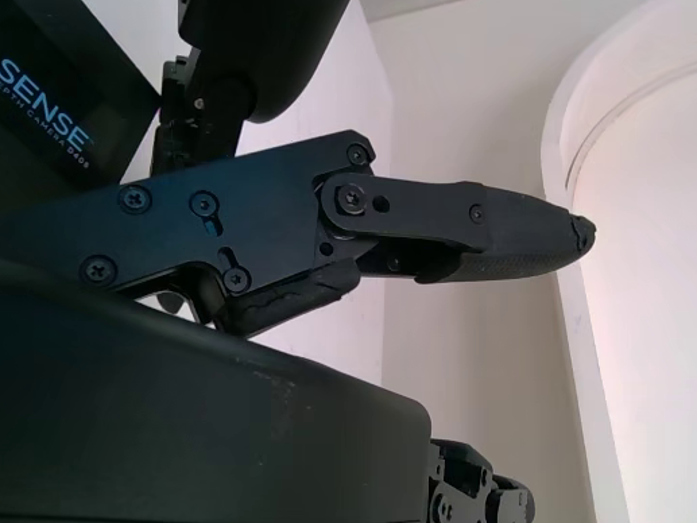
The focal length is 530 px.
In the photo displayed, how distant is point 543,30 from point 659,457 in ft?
3.103

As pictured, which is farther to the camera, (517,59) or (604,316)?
(517,59)

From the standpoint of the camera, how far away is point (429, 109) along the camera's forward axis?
3.981 ft

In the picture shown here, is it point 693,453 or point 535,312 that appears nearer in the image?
point 693,453

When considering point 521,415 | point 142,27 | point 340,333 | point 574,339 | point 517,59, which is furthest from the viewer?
point 517,59

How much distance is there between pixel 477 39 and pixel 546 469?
97.1cm

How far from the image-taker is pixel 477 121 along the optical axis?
3.781 ft

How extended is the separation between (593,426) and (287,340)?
1.380 feet

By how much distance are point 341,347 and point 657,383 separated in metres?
0.524

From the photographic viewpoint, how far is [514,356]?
2.967ft

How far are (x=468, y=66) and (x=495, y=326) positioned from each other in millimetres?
643

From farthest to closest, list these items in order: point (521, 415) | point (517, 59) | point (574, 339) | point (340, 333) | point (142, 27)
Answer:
point (517, 59) > point (521, 415) > point (574, 339) > point (340, 333) > point (142, 27)

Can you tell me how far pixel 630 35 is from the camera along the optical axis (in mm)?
917

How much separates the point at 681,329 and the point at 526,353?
24.7cm

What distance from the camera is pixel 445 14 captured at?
132.5cm

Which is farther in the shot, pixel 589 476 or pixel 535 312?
pixel 535 312

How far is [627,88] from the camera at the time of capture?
1002mm

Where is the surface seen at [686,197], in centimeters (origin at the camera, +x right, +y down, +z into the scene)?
(60.2, -11.4, 89.6)

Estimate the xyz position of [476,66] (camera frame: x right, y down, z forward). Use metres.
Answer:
(0.299, -0.454, 1.222)

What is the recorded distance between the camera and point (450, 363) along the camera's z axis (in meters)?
0.939

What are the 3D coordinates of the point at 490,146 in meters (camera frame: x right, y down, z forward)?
(0.302, -0.246, 1.116)

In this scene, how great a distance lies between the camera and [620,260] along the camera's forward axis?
2.922ft

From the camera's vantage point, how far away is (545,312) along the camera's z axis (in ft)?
3.017
